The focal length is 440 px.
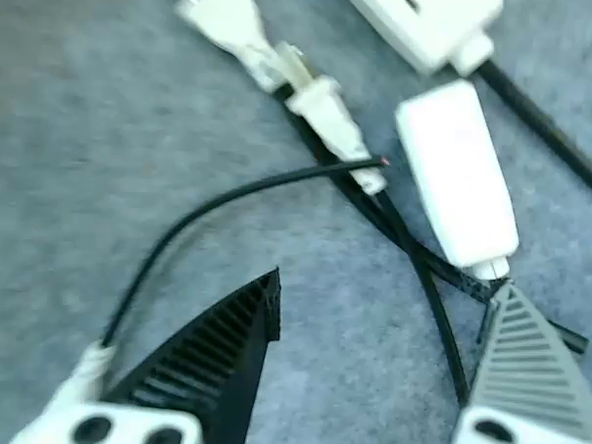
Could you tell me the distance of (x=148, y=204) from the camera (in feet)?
0.54

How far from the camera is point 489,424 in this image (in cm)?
7.3

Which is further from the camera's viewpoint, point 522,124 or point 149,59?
point 149,59

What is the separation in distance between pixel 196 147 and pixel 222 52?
0.112ft

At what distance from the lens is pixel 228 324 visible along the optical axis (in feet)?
0.35

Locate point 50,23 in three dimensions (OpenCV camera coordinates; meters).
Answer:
(-0.091, -0.074, 0.165)

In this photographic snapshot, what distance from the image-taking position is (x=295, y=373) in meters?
0.16

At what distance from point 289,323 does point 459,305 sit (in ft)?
0.19

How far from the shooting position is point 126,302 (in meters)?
0.17

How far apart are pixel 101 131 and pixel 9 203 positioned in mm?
50

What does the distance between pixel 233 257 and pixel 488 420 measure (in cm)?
10.6

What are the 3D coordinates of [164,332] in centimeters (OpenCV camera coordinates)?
(-5.1, 4.3, 17.2)

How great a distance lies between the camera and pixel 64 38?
16.5 cm

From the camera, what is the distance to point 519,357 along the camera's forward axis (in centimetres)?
9.1

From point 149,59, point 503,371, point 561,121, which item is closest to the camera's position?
point 503,371

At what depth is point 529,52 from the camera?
137 millimetres

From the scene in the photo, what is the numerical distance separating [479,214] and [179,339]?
3.26 inches

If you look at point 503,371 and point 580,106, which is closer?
point 503,371

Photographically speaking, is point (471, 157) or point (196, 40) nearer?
point (471, 157)

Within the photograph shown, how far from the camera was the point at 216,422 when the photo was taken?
81 mm

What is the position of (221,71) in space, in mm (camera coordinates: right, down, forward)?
(-26, -53, 155)

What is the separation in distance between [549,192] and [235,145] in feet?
0.34

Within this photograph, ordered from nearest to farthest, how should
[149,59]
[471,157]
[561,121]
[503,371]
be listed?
[503,371]
[471,157]
[561,121]
[149,59]
